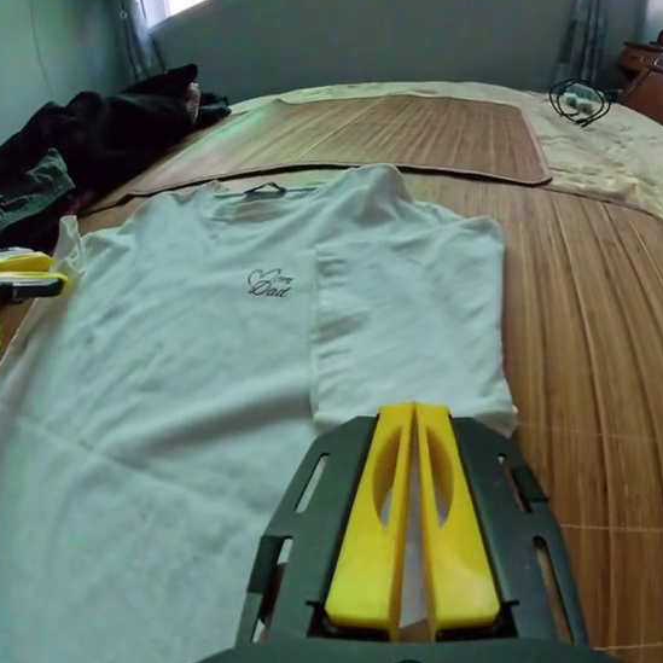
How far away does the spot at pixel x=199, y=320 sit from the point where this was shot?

11.7 inches

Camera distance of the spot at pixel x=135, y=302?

14.0 inches

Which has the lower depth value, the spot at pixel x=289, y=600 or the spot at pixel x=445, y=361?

the spot at pixel x=289, y=600

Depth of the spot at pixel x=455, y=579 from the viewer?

2.0 inches

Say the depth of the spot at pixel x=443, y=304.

9.6 inches

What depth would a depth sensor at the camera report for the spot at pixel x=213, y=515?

6.8 inches

